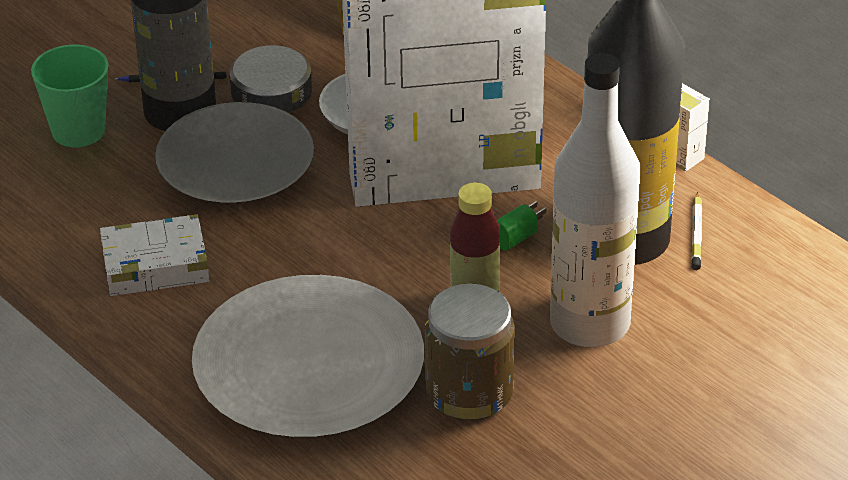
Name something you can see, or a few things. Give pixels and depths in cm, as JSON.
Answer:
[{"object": "box", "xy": [154, 255], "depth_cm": 227.2}, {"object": "jar", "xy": [469, 351], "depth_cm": 208.5}]

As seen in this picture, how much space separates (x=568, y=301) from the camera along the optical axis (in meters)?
2.184

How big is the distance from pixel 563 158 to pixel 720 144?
4.670ft

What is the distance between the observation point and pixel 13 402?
10.199 ft

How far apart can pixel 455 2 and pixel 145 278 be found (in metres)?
0.394

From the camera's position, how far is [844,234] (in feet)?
10.950

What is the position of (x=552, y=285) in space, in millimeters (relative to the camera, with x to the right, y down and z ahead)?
(119, 42, 2200)

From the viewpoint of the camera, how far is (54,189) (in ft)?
7.844

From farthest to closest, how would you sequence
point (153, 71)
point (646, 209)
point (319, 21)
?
point (319, 21), point (153, 71), point (646, 209)

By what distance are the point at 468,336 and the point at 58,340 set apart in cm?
42.5

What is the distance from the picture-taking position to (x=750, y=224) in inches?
92.08

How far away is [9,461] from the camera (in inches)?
119.28

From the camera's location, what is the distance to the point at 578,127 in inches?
82.14

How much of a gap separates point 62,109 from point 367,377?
46.0 centimetres

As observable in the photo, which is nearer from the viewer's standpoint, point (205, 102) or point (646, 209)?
point (646, 209)

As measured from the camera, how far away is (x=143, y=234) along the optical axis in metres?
2.295

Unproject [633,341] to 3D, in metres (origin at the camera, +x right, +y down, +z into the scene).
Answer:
(0.195, 0.094, 2.217)

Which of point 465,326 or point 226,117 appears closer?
point 465,326
